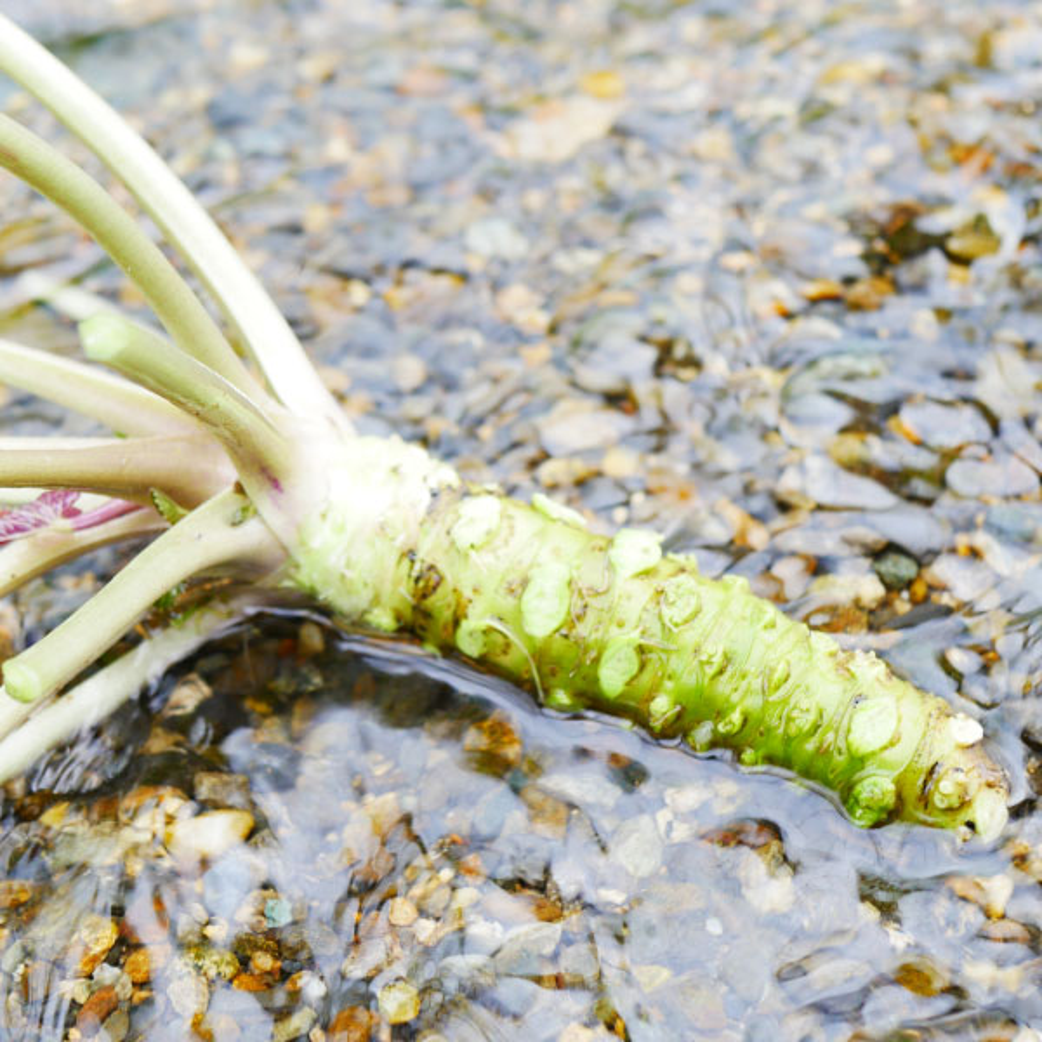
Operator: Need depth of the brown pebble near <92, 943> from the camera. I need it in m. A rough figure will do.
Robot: around 0.31 metres
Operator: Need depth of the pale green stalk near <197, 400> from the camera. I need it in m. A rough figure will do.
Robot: around 0.29 metres
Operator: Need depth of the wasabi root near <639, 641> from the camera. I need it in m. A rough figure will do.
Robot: around 0.32 metres
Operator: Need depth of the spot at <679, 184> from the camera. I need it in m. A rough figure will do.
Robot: around 0.43 metres
